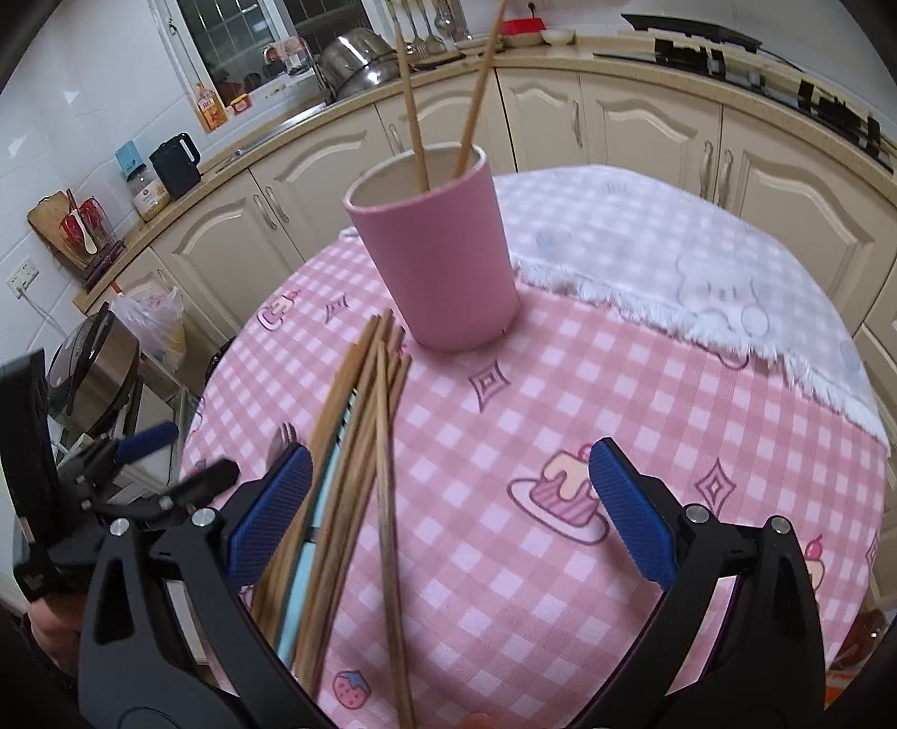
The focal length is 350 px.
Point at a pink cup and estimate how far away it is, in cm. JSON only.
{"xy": [437, 249], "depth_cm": 16.5}
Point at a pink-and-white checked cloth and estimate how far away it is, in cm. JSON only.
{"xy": [525, 596], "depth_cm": 12.5}
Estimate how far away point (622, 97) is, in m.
0.566
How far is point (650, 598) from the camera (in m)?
0.105
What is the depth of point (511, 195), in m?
0.334
